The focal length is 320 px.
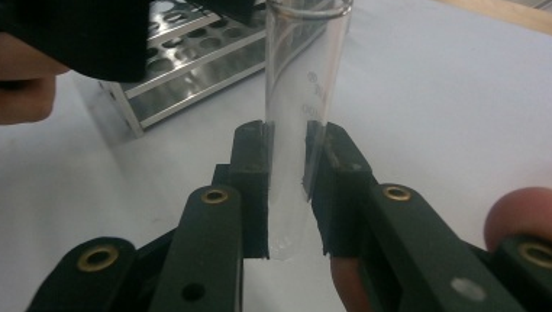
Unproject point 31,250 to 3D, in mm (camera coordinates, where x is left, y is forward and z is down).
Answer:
(152, 190, 59)

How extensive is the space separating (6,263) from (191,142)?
137 mm

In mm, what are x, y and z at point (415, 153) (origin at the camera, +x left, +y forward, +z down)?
(-98, 225, -2)

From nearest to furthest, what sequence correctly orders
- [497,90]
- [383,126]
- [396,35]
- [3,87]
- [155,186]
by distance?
[3,87]
[155,186]
[383,126]
[497,90]
[396,35]

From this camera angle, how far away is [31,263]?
0.184 metres

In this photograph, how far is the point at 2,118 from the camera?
0.447ft

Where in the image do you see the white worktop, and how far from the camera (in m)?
(449,108), 0.254 m

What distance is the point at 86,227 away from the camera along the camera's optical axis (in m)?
0.199

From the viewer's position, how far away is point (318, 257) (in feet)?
0.588

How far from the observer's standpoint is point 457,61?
29.5cm

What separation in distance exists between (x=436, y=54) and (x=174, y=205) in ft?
0.898

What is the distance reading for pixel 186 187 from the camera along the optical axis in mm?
216

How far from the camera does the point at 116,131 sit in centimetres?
25.7

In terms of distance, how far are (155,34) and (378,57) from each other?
0.671 feet

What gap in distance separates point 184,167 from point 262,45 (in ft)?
0.447

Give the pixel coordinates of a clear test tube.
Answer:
[303,86]

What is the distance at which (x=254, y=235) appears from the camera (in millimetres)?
70

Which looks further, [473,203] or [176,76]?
[176,76]

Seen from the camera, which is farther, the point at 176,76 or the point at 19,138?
the point at 19,138
